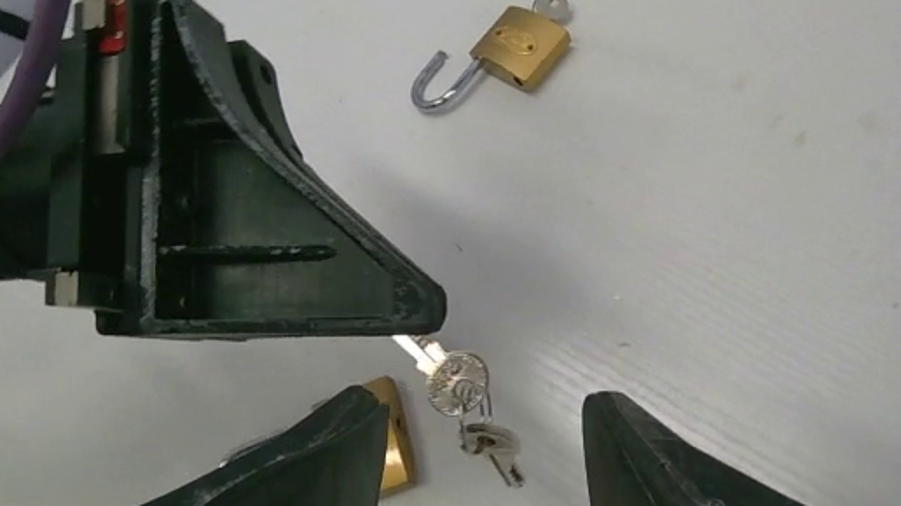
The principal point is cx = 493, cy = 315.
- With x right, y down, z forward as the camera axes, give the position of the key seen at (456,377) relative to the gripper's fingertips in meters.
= (-0.008, -0.001, 0.048)
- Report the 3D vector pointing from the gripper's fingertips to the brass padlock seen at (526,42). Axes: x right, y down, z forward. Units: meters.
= (0.022, -0.176, 0.244)
